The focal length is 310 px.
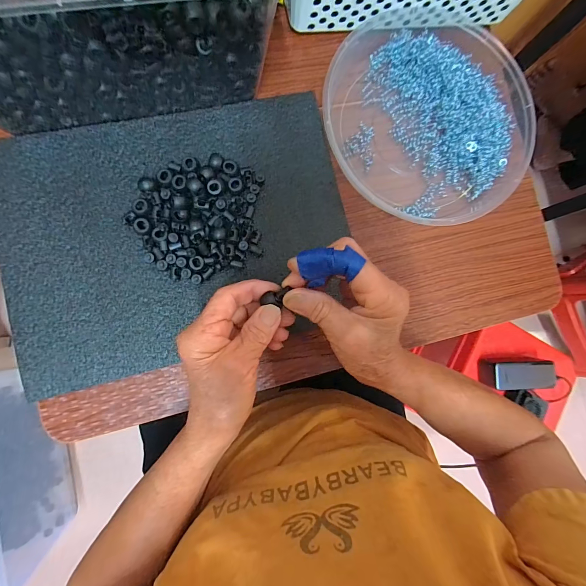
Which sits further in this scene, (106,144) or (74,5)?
(106,144)

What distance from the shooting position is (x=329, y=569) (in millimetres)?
194

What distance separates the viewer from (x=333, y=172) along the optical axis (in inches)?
13.13

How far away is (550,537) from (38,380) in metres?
0.423

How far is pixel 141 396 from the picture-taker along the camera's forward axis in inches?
11.96

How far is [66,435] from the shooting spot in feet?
0.960

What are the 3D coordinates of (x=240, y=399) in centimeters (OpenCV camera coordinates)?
(-3.7, 7.4, 21.6)

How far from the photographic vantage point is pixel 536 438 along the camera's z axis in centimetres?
28.4

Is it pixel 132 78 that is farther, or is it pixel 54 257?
pixel 54 257

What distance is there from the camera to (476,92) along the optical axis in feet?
1.137

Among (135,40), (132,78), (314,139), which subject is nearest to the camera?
(135,40)

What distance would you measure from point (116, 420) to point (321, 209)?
0.967ft

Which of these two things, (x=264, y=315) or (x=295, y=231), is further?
(x=295, y=231)

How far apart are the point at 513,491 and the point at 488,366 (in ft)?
1.321

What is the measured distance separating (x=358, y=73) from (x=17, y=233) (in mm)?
392

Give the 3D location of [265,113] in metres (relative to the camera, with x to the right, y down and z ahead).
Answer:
(-0.029, -0.191, 0.327)

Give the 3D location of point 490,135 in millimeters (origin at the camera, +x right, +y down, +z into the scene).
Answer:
(223, -177, 344)

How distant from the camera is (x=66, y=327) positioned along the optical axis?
0.289m

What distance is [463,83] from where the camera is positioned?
1.124ft

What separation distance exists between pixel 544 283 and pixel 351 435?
28.6cm

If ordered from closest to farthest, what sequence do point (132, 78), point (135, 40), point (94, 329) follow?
1. point (135, 40)
2. point (132, 78)
3. point (94, 329)

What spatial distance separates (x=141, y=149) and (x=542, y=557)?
1.514ft

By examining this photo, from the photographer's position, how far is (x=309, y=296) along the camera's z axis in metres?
0.230
